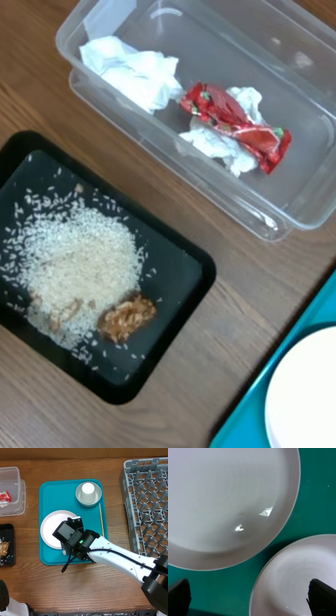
How much does the wrist need to advance for the fingertips to be even with the large plate located at [198, 499]? A rough figure will do.
=> 10cm or so.
Gripper needs to go left or right to reach the smaller plate located at [324, 574]?
=> Going by the photo, right.
How far is the large plate located at [198, 499] from the tool's pointing line, up or down, in the wrist camera image? A rough figure will do.
=> Nudge it 3cm up.
what sideways move puts the gripper in line with the teal tray located at [334, 494]? A rough figure will do.
=> Approximately 9cm right.
Side offset from my fingertips to the large plate located at [198, 499]? A rough figure will do.
=> I'd say 6cm left.
What's the forward offset of the smaller plate located at [324, 574] from the fingertips along the tool axis? A rough figure will do.
=> 6cm or so.
In the approach direction, what's the distance between the fingertips and the teal tray located at [334, 494]? A rough figure will do.
=> The teal tray located at [334, 494]: 9cm.
